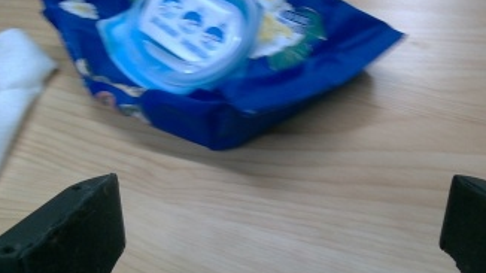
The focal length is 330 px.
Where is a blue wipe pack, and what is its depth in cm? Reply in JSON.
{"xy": [209, 58], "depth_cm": 19.6}
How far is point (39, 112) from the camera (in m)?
0.211
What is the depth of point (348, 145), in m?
0.168
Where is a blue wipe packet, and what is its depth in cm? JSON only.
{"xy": [216, 115], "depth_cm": 15.4}
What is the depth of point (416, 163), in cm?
15.8
